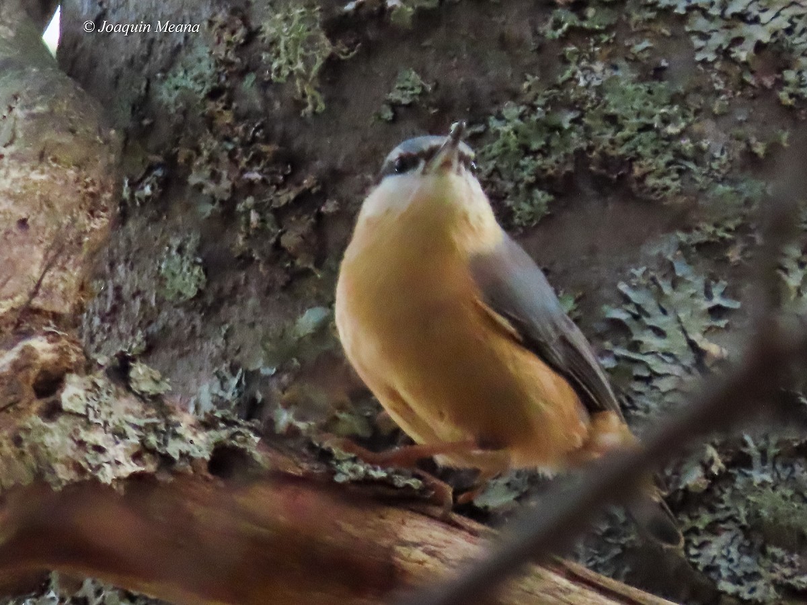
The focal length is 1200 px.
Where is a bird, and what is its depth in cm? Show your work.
Pixel: (473, 331)
Edges: (372, 189), (670, 544)
Span in the image = √((670 − 372)² + (544 − 189)²) = 463 px
Real span ≈ 11.7 cm
Depth = focal length × real span / span in the image = 1200 × 11.7 / 463 = 30.3 cm
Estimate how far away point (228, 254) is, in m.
0.368
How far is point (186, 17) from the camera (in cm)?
39.8
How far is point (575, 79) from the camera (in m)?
0.362
